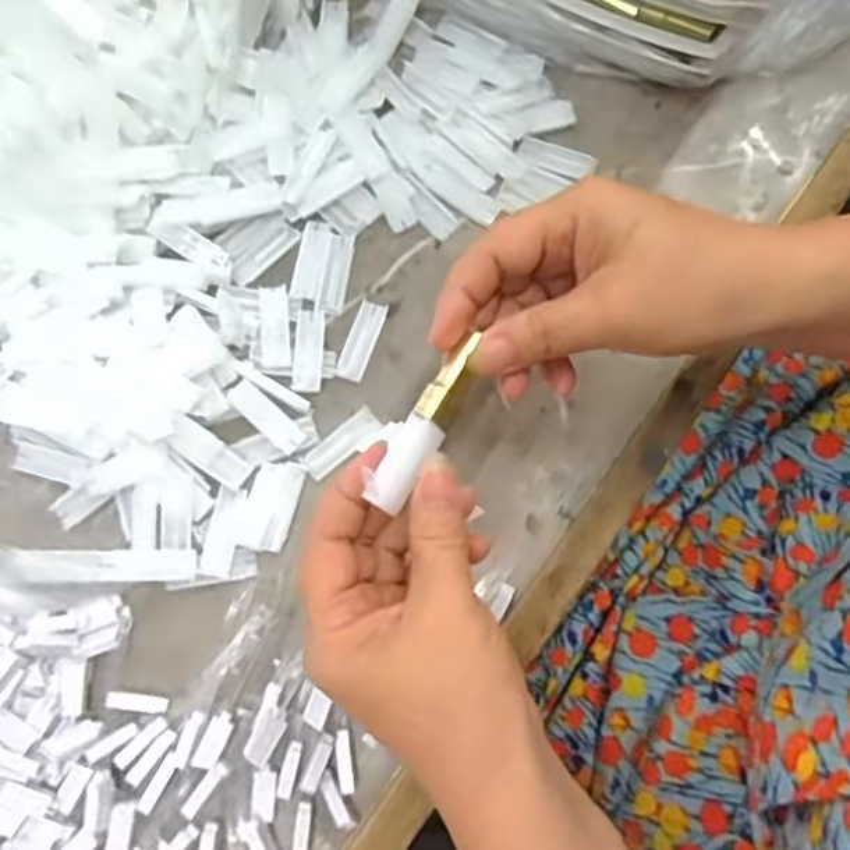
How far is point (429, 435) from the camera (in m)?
0.279
